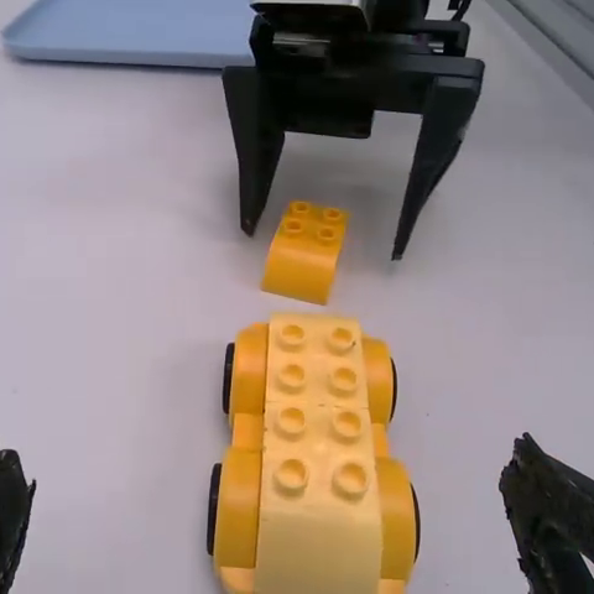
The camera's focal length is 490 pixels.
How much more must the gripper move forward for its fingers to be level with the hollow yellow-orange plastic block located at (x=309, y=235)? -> 0.150 meters.
